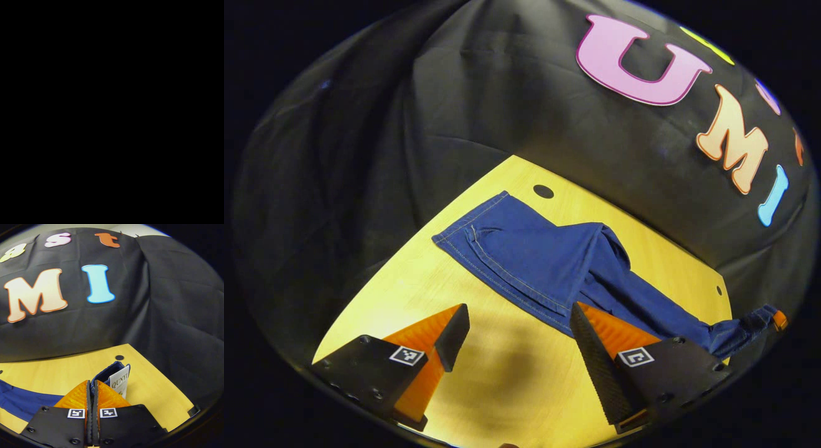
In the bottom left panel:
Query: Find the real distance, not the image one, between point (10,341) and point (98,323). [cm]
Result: Around 57.9cm.
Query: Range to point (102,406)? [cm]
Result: Looks like 7.1cm.
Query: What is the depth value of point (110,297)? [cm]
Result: Its depth is about 56.7cm.
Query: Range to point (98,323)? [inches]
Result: Around 23.5in.
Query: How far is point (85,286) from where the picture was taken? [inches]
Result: I'd say 18.6in.
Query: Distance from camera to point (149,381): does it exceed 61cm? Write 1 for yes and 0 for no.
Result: 0
